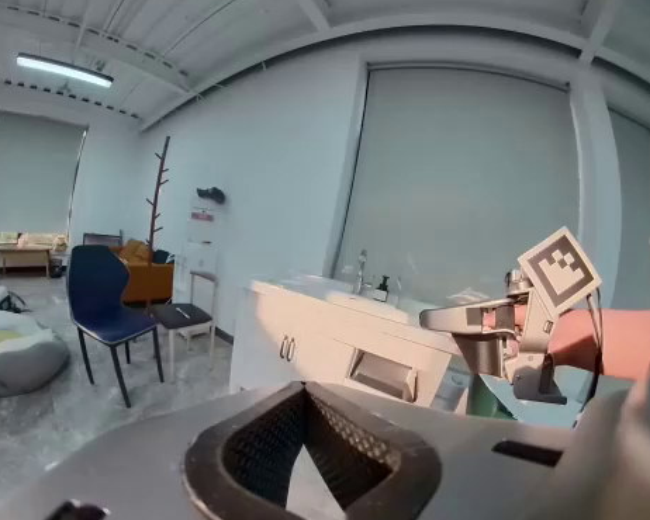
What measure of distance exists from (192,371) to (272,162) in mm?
1767

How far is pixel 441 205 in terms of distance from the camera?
1.279 meters

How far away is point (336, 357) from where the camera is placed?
84.8cm

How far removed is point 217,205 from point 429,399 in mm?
2073

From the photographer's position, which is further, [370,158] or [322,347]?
[370,158]

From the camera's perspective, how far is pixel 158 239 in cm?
249.5

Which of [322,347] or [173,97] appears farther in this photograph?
[173,97]

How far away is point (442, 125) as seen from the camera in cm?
127.9

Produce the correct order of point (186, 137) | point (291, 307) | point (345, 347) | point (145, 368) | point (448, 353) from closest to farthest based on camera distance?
point (448, 353) < point (345, 347) < point (291, 307) < point (145, 368) < point (186, 137)

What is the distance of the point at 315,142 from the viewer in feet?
4.874

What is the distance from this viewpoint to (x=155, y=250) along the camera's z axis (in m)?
2.372

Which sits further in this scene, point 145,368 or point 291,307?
point 145,368

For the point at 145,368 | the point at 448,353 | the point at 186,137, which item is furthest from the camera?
the point at 186,137

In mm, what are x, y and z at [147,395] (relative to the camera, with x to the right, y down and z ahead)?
(-1052, 815, 865)

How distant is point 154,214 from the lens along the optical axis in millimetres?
1456

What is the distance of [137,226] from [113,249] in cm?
60.5

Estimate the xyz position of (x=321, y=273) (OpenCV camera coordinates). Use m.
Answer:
(-0.023, 0.090, 1.423)

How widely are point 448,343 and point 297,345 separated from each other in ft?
2.049

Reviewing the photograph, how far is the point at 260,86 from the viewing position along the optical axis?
178.1cm

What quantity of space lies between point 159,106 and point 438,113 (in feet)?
13.621

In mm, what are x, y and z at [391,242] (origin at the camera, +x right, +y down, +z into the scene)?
(441, -118, 1390)

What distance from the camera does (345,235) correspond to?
1519 millimetres

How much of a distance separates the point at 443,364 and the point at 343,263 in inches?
37.30
